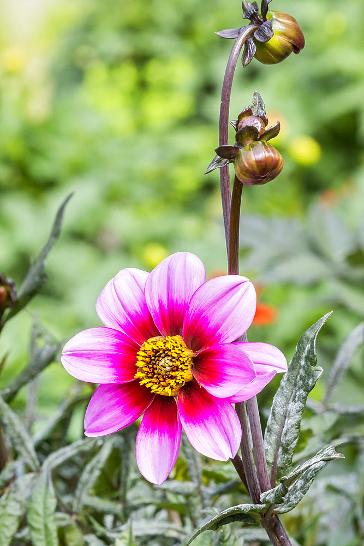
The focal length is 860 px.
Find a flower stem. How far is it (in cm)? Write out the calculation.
Position in the image: (225, 118)
Edges: (227, 245), (242, 28)
Apparent size = sqrt((242 - 227)^2 + (245 - 28)^2) = 218 px
Real size: about 8.6 cm
Distance = focal length * real size / apparent size = 860 * 8.6 / 218 = 33.9 cm
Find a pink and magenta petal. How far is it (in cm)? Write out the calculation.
Position in the image: (159, 439)
Edges: (152, 482), (164, 396)
Apparent size = sqrt((164 - 152)^2 + (482 - 396)^2) = 87 px
Real size: about 3.4 cm
Distance = focal length * real size / apparent size = 860 * 3.4 / 87 = 33.6 cm
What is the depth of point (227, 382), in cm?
32.5
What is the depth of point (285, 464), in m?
0.353
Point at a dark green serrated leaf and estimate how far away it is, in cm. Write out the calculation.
Position in the image: (292, 401)
Edges: (272, 472), (328, 313)
Apparent size = sqrt((328 - 272)^2 + (472 - 313)^2) = 169 px
Real size: about 7.0 cm
Distance = focal length * real size / apparent size = 860 * 7.0 / 169 = 35.6 cm
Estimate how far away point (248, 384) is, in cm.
31.9
